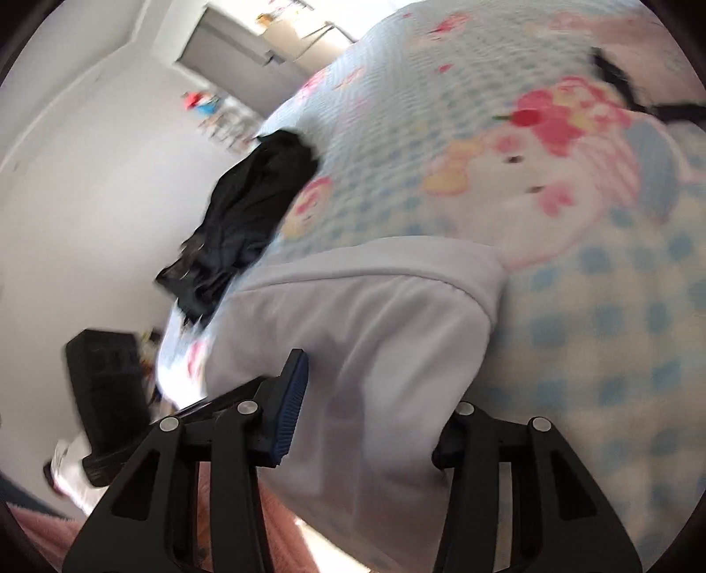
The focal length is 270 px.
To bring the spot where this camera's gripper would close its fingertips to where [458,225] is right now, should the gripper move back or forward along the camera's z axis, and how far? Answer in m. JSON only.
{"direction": "forward", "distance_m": 0.038}

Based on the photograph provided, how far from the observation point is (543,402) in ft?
0.282

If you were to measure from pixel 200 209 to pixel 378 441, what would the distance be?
8.652ft

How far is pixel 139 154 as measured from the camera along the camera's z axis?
170.7 centimetres

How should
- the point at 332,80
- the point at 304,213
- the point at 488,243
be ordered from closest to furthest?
the point at 488,243 < the point at 304,213 < the point at 332,80

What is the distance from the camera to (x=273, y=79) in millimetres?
2103

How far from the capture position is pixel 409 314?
110 mm

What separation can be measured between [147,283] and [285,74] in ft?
7.721

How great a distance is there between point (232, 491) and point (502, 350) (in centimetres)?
11.9

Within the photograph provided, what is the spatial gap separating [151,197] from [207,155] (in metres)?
0.715

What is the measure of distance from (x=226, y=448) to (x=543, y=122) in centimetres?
26.5

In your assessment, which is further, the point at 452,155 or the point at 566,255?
the point at 452,155

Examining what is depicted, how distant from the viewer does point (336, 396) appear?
0.397 ft

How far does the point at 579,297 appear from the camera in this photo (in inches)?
3.63

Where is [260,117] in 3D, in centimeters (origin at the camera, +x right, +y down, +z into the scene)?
(-107.4, -197.8, 259.3)

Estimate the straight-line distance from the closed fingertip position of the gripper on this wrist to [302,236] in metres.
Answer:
0.233

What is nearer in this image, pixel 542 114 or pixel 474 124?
pixel 542 114

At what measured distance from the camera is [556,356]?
0.091 metres

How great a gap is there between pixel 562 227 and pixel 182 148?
2926mm

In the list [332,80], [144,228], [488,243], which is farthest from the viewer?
[144,228]

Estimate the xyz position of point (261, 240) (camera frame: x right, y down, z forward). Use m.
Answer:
(-0.147, -0.076, 0.414)

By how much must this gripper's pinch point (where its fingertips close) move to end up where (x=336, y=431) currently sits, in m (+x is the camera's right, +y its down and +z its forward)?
(-0.009, 0.032, -0.012)

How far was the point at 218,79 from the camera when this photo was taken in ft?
6.821

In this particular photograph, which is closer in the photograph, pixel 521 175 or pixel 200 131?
pixel 521 175

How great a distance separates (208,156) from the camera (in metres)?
2.199

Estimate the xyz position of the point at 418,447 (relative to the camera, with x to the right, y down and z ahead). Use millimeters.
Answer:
(24, 58, 85)

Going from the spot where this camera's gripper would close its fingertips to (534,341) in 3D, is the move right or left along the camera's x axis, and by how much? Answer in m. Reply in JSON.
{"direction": "right", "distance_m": 0.080}
